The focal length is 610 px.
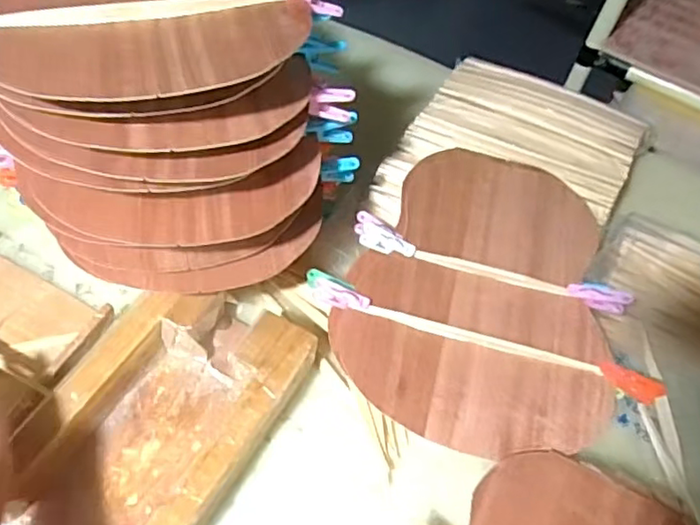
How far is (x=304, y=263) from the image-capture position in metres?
0.684

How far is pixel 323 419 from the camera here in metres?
0.586

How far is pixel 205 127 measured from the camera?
17.96 inches

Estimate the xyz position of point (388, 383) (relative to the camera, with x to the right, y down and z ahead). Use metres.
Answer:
(0.033, 0.111, 0.573)

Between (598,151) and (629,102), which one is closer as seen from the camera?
(598,151)

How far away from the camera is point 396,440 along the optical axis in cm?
58.6

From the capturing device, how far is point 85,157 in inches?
17.07

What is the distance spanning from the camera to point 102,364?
531mm

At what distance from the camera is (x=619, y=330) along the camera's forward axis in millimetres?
696

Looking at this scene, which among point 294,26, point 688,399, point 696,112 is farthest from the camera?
point 696,112

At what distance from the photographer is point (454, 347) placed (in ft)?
1.952

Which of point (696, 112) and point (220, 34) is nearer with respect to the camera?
point (220, 34)

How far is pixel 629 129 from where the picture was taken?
810mm

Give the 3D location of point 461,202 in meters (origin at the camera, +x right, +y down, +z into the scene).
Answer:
(0.119, -0.065, 0.687)

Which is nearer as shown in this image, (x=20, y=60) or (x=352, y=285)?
(x=20, y=60)

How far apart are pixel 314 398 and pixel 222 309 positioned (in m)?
0.132

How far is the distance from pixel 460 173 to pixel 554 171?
11.9 cm

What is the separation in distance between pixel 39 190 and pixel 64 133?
0.242 feet

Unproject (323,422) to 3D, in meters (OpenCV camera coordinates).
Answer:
(-0.027, 0.153, 0.585)

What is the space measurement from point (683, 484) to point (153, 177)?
53.7cm

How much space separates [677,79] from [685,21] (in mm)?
213

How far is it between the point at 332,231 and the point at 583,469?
0.341 metres

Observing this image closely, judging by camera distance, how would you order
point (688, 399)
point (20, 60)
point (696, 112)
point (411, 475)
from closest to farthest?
point (20, 60) → point (411, 475) → point (688, 399) → point (696, 112)
